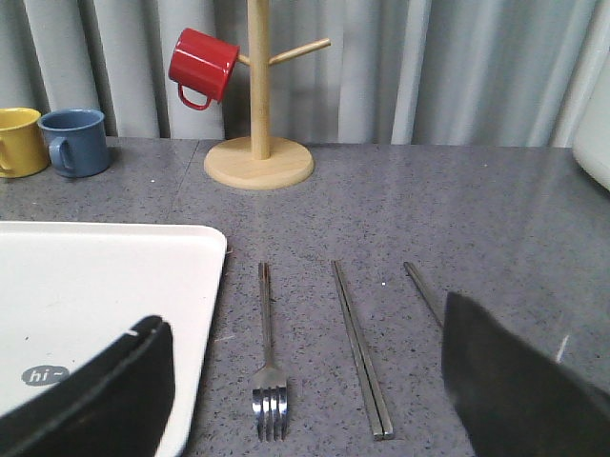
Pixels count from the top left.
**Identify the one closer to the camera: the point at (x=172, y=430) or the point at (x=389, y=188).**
point at (x=172, y=430)

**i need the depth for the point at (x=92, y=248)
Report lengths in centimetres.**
46.9

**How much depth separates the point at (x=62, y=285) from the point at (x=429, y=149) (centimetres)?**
28.7

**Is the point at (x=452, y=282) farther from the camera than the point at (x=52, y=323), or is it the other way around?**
point at (x=452, y=282)

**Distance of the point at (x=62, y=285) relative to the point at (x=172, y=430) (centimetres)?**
19.0

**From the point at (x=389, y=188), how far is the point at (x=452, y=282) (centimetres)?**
18.6

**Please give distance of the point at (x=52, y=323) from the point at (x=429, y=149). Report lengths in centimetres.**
54.5

